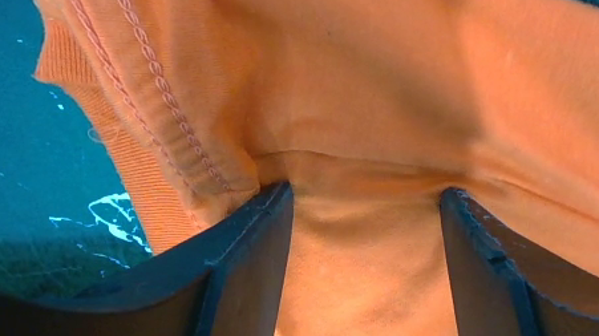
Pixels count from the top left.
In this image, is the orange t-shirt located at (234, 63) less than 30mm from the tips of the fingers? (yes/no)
No
